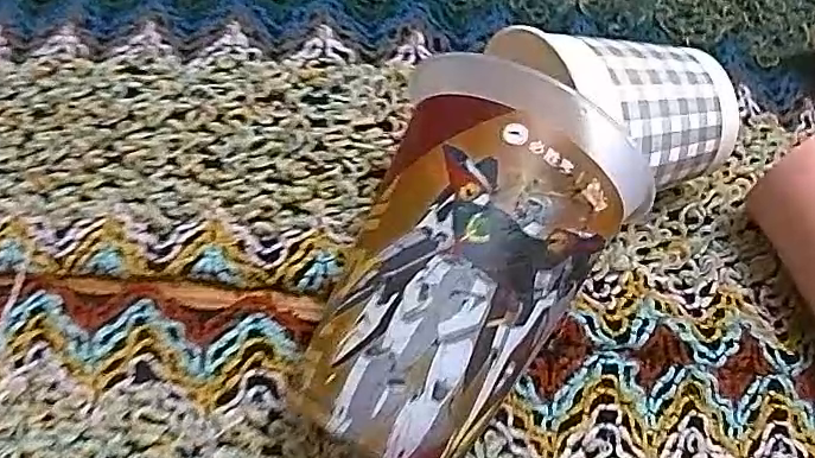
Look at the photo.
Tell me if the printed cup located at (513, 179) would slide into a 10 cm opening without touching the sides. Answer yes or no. Yes.
